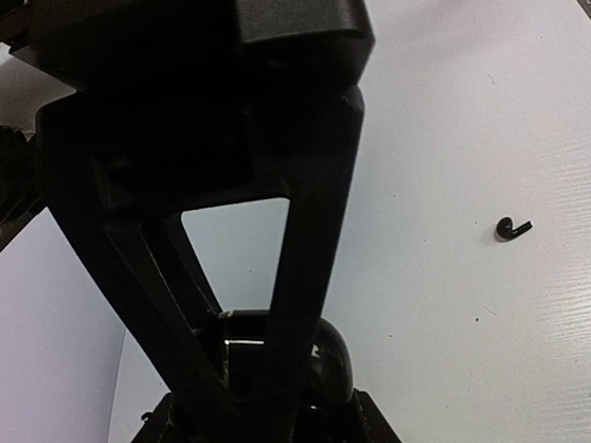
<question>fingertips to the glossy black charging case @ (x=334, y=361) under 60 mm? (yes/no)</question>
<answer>yes</answer>
